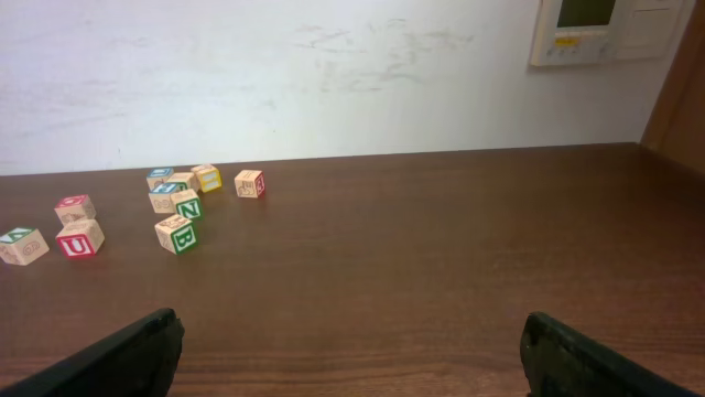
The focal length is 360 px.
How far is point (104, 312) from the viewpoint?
1.071 ft

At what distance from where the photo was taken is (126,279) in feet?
1.20

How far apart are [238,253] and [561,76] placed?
57.1 centimetres

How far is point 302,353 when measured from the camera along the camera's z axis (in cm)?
28.4

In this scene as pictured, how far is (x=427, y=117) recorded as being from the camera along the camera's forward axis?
608mm

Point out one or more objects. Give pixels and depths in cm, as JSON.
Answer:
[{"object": "white wall", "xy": [329, 76], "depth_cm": 56.7}, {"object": "wall panel", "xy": [596, 27], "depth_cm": 54.5}]

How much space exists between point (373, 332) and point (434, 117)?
1.364 ft

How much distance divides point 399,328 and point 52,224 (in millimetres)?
468

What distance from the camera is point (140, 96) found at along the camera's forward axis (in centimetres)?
56.5

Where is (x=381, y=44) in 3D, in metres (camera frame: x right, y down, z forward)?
(0.050, -0.234, 0.547)

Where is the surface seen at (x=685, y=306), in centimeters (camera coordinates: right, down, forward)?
(29.7, 9.6, 31.3)

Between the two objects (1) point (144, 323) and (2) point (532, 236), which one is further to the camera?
(2) point (532, 236)

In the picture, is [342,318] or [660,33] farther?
[660,33]

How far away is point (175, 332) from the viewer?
93mm

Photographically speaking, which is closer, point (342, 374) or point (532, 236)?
point (342, 374)

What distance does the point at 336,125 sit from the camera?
1.990 feet

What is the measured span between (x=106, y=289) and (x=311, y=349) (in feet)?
0.74

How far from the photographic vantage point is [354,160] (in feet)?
2.02
